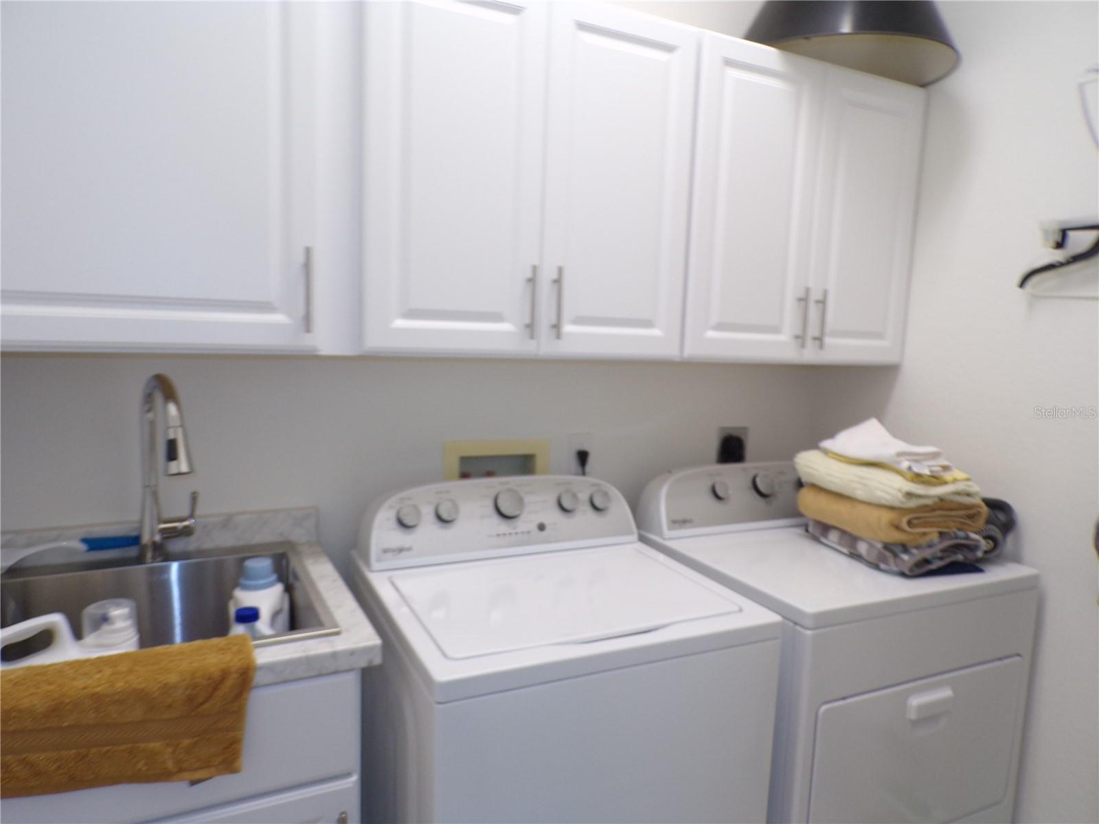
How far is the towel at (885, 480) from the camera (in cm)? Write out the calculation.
Edges: (794, 468), (980, 500)
Actual span: about 48.2 cm
Apparent span = sqrt((980 - 794)^2 + (500 - 468)^2) = 189 px
Focal length: about 760 px
Distance from the camera = focal length * actual span / apparent span = 760 * 48.2 / 189 = 193.8 cm
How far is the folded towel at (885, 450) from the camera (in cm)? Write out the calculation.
Edges: (822, 441), (953, 468)
Actual span: about 33.4 cm
Apparent span = sqrt((953 - 822)^2 + (468 - 441)^2) = 134 px
Distance from the camera = focal length * actual span / apparent span = 760 * 33.4 / 134 = 189.4 cm
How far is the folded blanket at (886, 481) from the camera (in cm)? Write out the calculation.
Edges: (795, 469), (981, 500)
Actual span: about 48.0 cm
Apparent span = sqrt((981 - 795)^2 + (500 - 469)^2) = 189 px
Distance from the camera = focal length * actual span / apparent span = 760 * 48.0 / 189 = 193.0 cm
